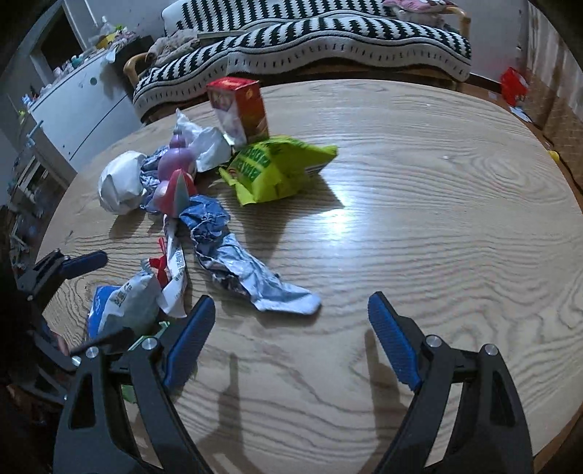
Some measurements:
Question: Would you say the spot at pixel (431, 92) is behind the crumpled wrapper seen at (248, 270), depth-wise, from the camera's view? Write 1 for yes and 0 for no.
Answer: 1

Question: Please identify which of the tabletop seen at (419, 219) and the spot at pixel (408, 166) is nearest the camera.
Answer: the tabletop seen at (419, 219)

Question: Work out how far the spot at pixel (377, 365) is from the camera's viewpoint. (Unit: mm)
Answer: 114 mm

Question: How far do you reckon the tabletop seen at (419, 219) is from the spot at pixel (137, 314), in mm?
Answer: 224 mm

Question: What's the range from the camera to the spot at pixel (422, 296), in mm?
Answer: 128 mm

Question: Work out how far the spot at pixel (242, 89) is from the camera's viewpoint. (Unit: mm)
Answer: 141 mm

